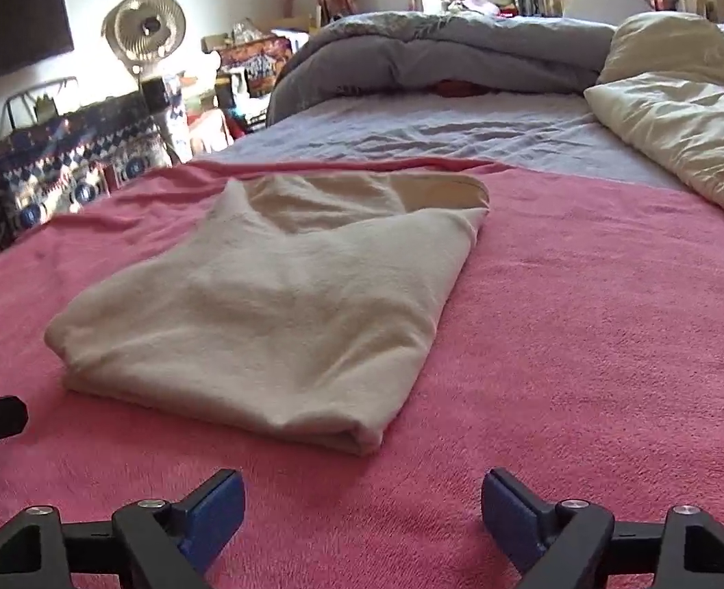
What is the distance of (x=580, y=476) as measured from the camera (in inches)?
6.27

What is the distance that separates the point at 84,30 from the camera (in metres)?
1.497

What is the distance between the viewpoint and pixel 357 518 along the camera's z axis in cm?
15.6

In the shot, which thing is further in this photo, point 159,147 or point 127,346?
point 159,147

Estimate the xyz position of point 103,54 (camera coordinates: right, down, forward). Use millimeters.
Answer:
(-820, -797, 1372)

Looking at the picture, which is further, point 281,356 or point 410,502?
point 281,356

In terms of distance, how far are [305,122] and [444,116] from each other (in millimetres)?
241

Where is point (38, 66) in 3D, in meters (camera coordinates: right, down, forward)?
(-1.084, -0.813, 1.363)

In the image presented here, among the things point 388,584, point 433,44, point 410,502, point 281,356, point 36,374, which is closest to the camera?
point 388,584

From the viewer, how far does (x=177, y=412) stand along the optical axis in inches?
8.30

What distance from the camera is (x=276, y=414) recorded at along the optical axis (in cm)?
19.2

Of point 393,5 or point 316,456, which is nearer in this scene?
point 316,456

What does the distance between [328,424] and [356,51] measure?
3.297 ft

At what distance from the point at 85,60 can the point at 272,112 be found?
98.0 centimetres

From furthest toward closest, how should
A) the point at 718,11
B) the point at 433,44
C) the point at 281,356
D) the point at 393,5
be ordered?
1. the point at 393,5
2. the point at 718,11
3. the point at 433,44
4. the point at 281,356

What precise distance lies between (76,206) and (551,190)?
4.536ft

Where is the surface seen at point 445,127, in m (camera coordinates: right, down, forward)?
(0.117, -0.239, 0.695)

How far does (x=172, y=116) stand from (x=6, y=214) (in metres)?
0.652

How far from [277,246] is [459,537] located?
234 mm

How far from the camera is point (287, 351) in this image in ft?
0.769

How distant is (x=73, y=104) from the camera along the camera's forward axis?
1449mm

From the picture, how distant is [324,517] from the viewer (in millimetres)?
158

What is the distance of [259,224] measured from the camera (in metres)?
0.361
